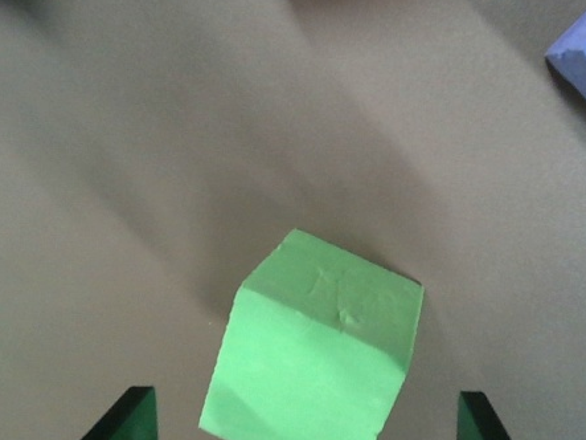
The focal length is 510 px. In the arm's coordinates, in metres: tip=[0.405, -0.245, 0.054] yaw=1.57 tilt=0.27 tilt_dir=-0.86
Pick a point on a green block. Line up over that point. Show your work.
Green block: at (319, 337)
Where the gripper would land: (311, 409)
Error right in the picture ≈ 0.004 m
Error up in the picture ≈ 0.027 m
Picture right, in the arm's axes = (cos(yaw), sin(yaw)) = (cos(1.57), sin(1.57)) = (0.001, 1.000)
Picture up, in the arm's axes = (-sin(yaw), cos(yaw)) = (-1.000, 0.001)
Move = error right · picture right + error up · picture up = 0.004 · (0.001, 1.000) + 0.027 · (-1.000, 0.001) = (-0.027, 0.004) m
New position = tip + move = (0.405, -0.245) + (-0.027, 0.004) = (0.378, -0.241) m
Length of the move = √((-0.027)² + 0.004²) = 0.027 m
Lined up before the move (within 0.02 m)? 0.027 ≥ 0.02, so no
